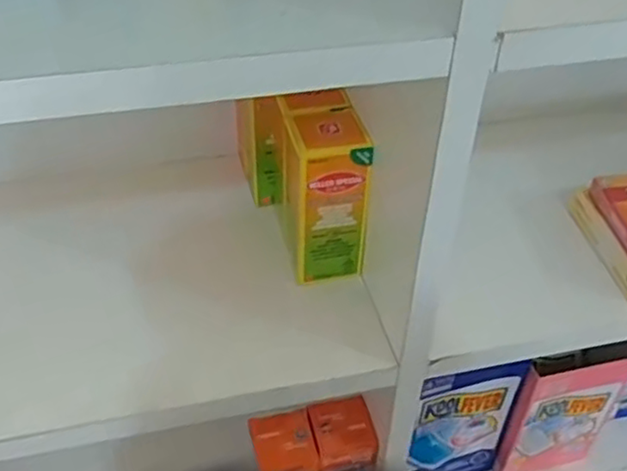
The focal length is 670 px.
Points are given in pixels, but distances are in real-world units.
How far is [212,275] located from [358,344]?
127mm

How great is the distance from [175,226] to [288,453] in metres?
0.192

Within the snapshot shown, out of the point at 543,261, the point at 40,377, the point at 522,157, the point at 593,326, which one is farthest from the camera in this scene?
the point at 522,157

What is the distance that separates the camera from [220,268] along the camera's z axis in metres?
0.502

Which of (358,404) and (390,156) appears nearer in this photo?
(390,156)

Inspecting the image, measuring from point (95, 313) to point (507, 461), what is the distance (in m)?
0.370

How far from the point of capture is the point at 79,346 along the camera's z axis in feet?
1.501

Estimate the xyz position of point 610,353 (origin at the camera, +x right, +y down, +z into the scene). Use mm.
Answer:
(223, 89, 510)

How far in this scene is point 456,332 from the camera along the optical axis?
0.430m

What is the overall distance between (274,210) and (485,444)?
272 mm

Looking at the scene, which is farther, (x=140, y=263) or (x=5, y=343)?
(x=140, y=263)

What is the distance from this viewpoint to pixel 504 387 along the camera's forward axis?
526 mm

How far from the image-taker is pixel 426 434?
0.541 metres

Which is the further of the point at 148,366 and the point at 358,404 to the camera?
the point at 358,404

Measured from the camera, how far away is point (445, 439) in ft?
1.812

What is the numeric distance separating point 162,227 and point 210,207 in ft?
0.132

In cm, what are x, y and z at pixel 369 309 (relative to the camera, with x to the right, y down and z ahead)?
(3.8, 5.0, 45.8)

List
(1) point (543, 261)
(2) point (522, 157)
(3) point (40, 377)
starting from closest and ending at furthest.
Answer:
1. (3) point (40, 377)
2. (1) point (543, 261)
3. (2) point (522, 157)

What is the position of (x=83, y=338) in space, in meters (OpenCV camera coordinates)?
(-0.158, 0.071, 0.462)

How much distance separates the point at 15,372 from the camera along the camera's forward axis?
0.437m

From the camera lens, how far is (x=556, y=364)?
49.9 cm

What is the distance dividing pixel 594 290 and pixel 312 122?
251 millimetres

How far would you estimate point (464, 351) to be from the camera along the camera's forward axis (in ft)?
1.424
